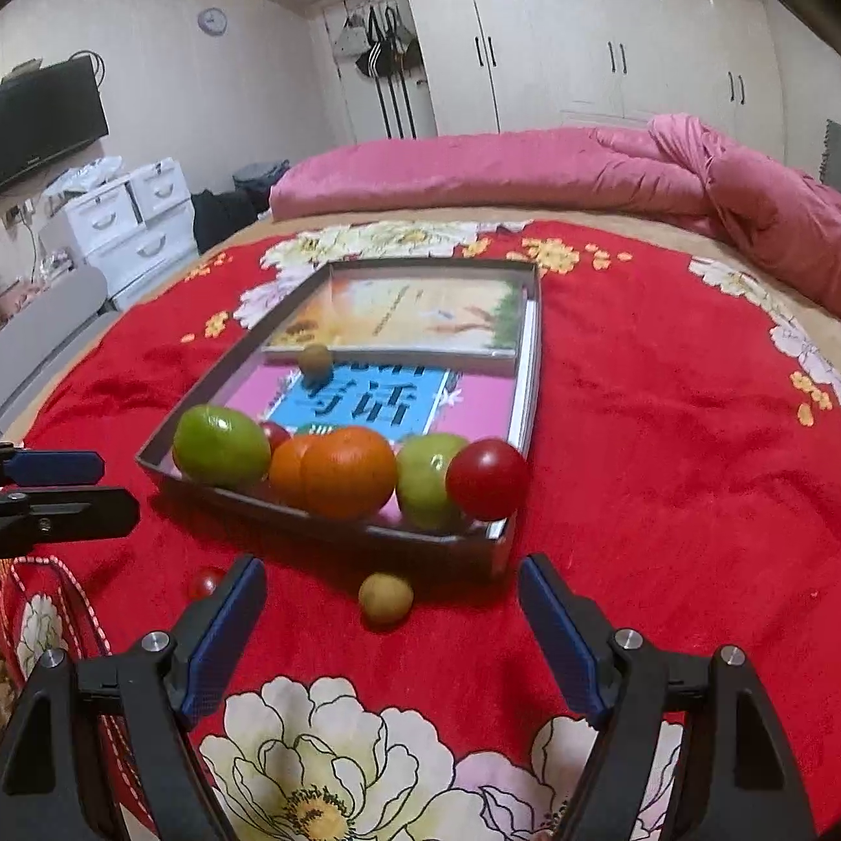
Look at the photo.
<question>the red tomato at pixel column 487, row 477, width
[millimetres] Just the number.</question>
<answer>30</answer>
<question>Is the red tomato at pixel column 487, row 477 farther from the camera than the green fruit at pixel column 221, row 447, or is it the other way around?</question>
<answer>green fruit</answer>
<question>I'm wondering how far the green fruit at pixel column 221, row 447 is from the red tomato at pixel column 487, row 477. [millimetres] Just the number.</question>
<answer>124</answer>
